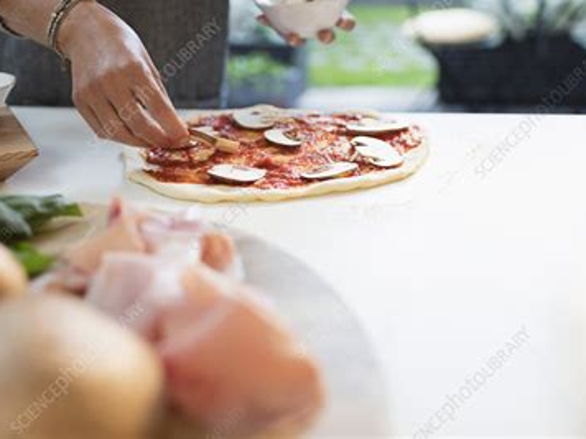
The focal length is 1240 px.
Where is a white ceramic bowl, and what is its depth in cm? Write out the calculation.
Pixel: (305, 12)
Edge pixels: (265, 15), (346, 7)
Span in pixels = √((346 − 265)² + (15 − 7)²) = 81 px
Physical span ≈ 8.7 cm
Distance from the camera = focal length × physical span / span in pixels = 1240 × 8.7 / 81 = 133.2 cm
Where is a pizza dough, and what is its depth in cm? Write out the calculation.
Pixel: (269, 193)
Edge pixels: (130, 180), (420, 166)
Span in pixels = √((420 − 130)² + (180 − 166)²) = 290 px
Physical span ≈ 27.9 cm
Distance from the camera = focal length × physical span / span in pixels = 1240 × 27.9 / 290 = 119.3 cm
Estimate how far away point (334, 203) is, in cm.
116.5
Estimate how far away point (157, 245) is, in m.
0.890
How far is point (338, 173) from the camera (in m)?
1.199
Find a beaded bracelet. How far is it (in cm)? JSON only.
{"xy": [61, 18], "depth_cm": 122.1}
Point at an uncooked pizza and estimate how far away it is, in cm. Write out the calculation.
Pixel: (282, 155)
Edge pixels: (127, 168), (427, 145)
Span in pixels = √((427 − 127)² + (168 − 145)²) = 301 px
Physical span ≈ 30.3 cm
Distance from the camera = focal length × physical span / span in pixels = 1240 × 30.3 / 301 = 124.8 cm
